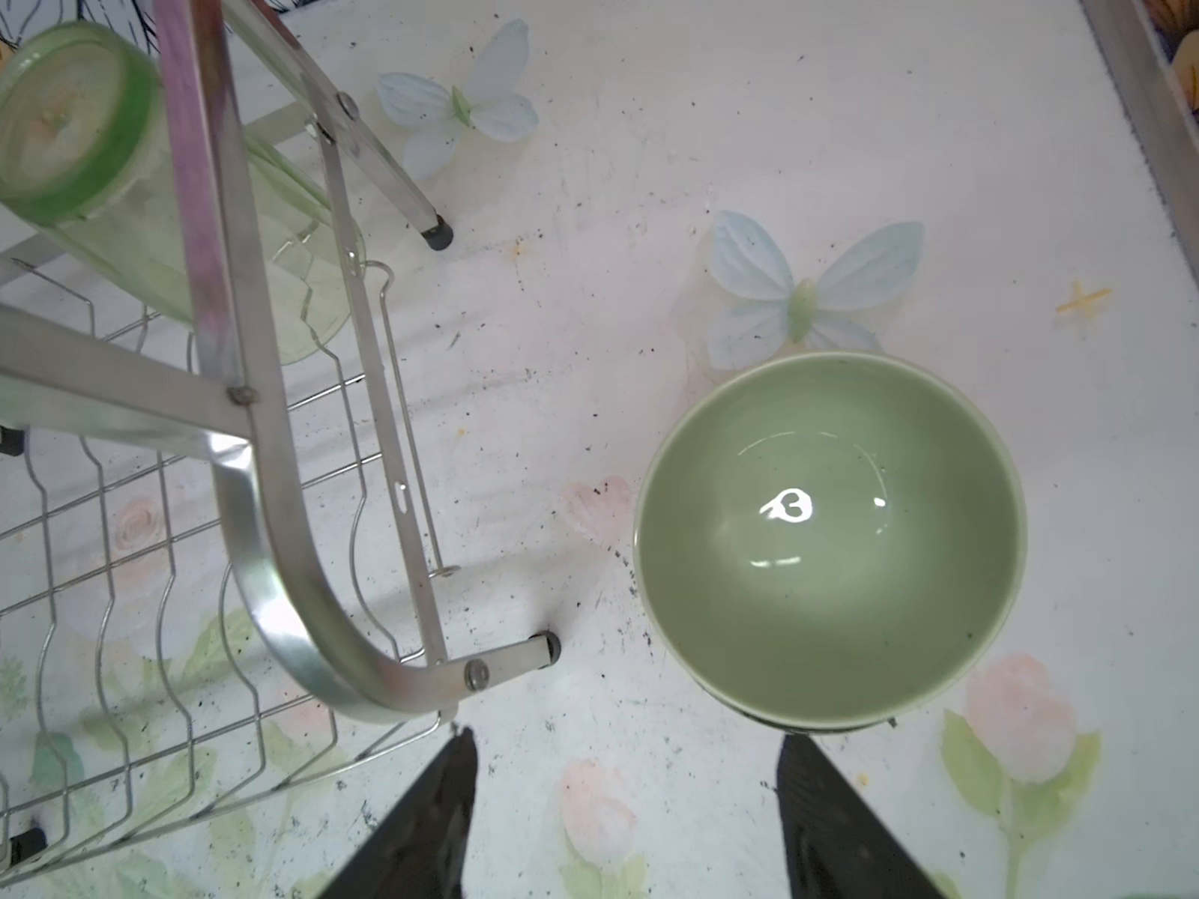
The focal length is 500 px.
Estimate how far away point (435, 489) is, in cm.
27.1
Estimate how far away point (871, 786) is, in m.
0.215
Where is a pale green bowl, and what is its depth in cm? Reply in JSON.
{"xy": [829, 538], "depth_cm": 19.5}
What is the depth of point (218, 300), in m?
0.118
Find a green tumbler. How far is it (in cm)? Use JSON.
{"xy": [118, 178], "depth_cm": 14.9}
